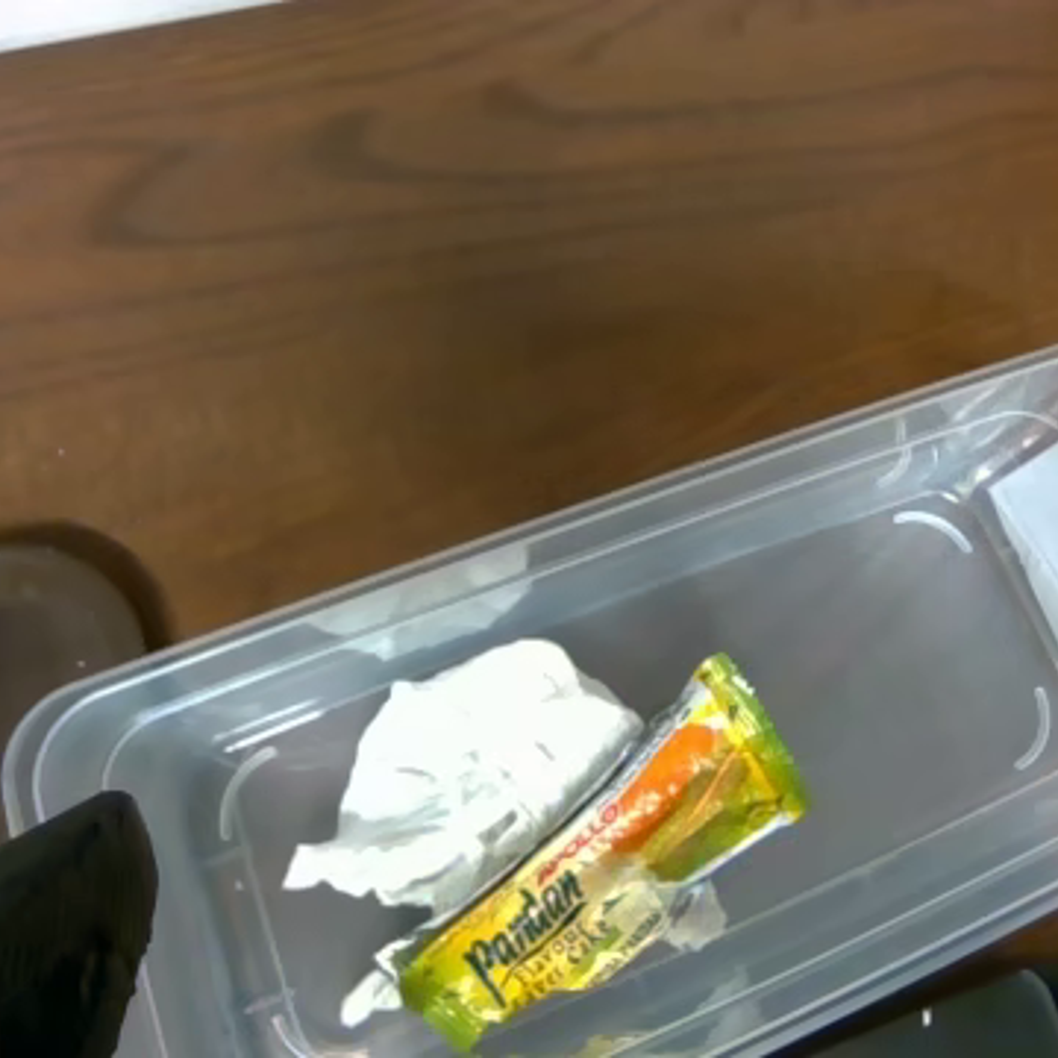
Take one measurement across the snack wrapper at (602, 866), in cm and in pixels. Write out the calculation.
True size ≈ 4.3 cm
Edge pixels: (564, 827), (665, 930)
Apparent size = √((665 - 564)² + (930 - 827)²) = 144 px
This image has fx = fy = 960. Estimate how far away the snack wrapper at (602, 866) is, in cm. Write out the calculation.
Distance from the camera = focal length · true size / apparent size = 960 · 4.3 / 144 = 28.7 cm
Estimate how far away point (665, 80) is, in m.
0.412
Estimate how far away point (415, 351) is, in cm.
36.2
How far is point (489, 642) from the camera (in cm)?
32.7
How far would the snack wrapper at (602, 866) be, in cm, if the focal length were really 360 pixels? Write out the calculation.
Distance from the camera = focal length · true size / apparent size = 360 · 4.3 / 144 = 10.8 cm
